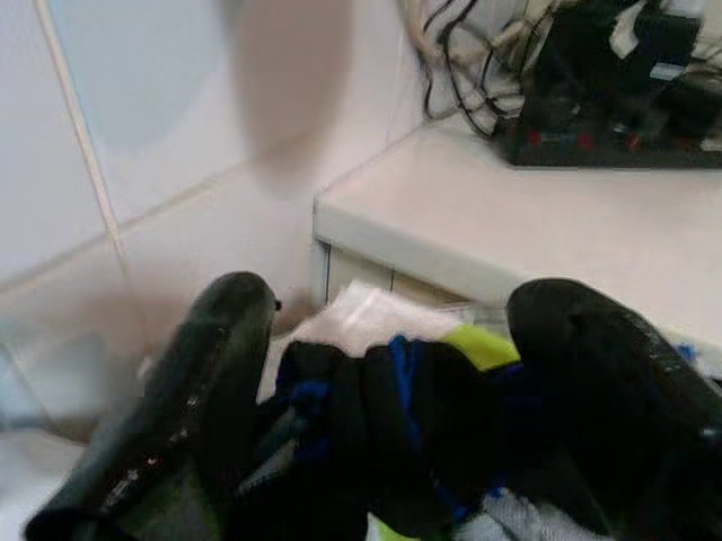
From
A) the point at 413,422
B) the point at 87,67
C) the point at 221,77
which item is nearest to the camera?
the point at 413,422

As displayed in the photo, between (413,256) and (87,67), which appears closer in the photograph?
(87,67)

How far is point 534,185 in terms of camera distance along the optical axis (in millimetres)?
401

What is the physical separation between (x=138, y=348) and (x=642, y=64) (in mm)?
567

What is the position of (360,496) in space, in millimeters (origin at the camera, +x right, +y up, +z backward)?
(1, -46, -90)

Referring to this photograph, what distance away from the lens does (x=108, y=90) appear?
18.4 centimetres

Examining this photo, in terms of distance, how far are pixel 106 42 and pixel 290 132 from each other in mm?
135

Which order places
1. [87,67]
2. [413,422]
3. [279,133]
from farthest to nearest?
[279,133], [87,67], [413,422]

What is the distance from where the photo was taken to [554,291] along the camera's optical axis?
0.287 ft

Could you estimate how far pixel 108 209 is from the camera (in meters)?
0.21

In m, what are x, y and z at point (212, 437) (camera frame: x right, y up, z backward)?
(-0.019, -0.023, -0.061)

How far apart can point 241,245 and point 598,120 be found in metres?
0.38

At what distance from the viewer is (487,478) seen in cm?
8.9

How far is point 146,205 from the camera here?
0.732ft

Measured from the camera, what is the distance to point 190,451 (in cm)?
5.5

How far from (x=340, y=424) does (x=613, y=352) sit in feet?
0.17

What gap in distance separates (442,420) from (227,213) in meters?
0.22

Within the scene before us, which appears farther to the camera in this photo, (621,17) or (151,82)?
(621,17)

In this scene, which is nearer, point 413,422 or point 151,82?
point 413,422

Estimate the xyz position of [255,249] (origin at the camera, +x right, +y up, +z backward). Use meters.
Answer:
(-0.069, 0.012, -0.319)

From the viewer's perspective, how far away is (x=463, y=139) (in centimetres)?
46.5

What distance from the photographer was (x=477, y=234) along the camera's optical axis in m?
0.33

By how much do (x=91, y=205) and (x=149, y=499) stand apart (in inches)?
7.13
